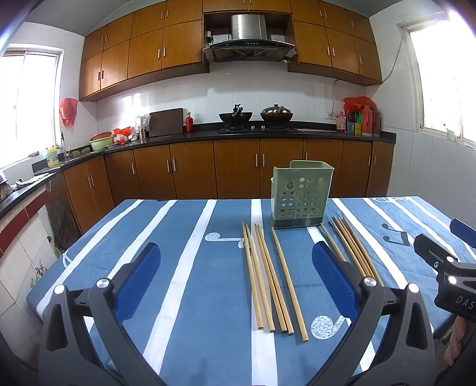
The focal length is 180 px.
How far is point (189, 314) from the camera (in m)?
0.207
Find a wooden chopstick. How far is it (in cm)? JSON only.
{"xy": [245, 235], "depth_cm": 38.2}
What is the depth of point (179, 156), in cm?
148.5
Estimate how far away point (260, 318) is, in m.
0.196
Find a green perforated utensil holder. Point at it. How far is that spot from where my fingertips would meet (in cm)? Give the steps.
Where the fingertips would meet: at (237, 241), depth ≈ 13.1 cm
Green perforated utensil holder: at (300, 186), depth ≈ 36.7 cm
Forward = object depth − fingertip depth = 36.7 − 13.1 = 23.6 cm
Right of the fingertips ≈ 13.1 cm
Down from the fingertips ≈ -4.9 cm
Distance = √(forward² + right² + down²) = √(23.6² + 13.1² + (-4.9)²) = 27.4 cm
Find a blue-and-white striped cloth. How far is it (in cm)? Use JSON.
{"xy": [192, 324], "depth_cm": 19.1}
